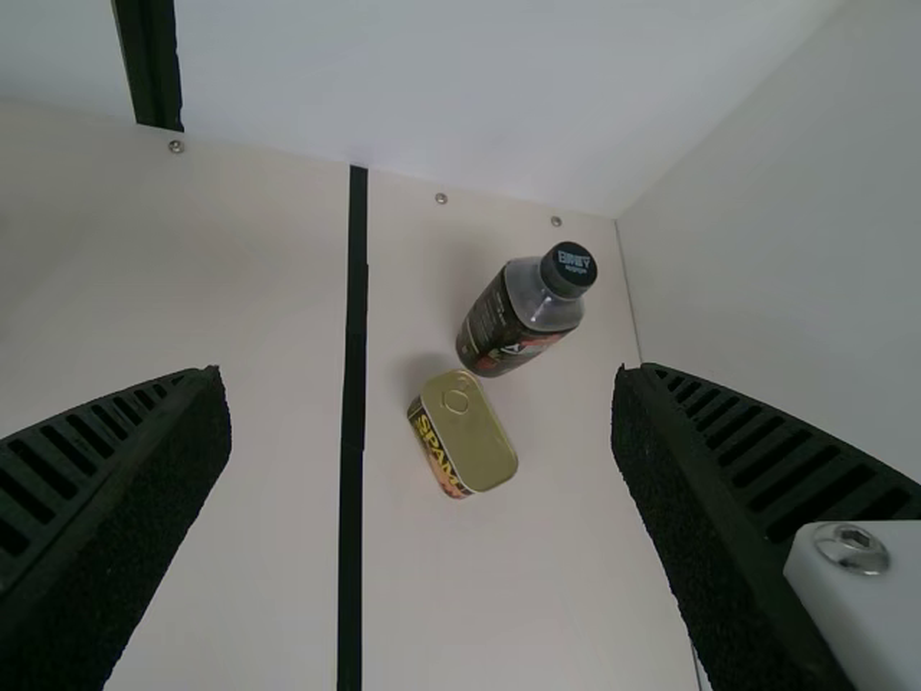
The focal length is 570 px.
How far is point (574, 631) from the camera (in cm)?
47.1
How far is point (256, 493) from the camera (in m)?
0.425
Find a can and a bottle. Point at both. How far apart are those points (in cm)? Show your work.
Can: at (458, 431), depth ≈ 45.4 cm
Bottle: at (528, 308), depth ≈ 43.0 cm
Offset in the image plane ≈ 11.0 cm
Depth offset = 45.4 − 43.0 = 2.4 cm
Distance = √(offset in the image plane² + depth offset²) = √(11.0² + 2.4²) = 11.3 cm
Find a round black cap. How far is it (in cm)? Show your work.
Position in the image: (567, 267)
Edges: (549, 287), (588, 252)
Size in pixels = √((588 − 549)² + (287 − 252)²) = 52 px
Real size ≈ 4.0 cm
Depth = focal length × real size / size in pixels = 570 × 4.0 / 52 = 43.8 cm
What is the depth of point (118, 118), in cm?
50.5
